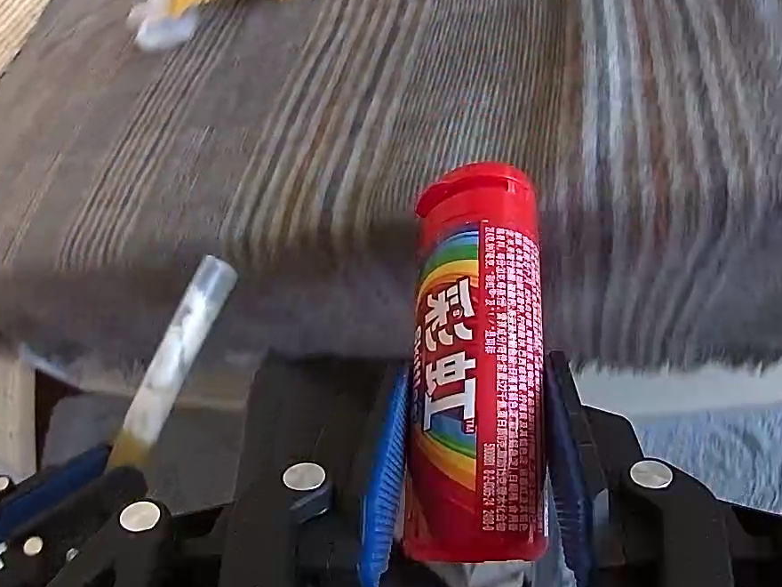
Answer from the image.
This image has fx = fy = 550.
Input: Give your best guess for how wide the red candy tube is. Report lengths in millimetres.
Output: Approximately 28mm.
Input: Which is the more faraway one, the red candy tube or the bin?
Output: The bin.
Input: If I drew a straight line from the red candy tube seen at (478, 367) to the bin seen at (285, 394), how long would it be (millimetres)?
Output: Approximately 260mm.
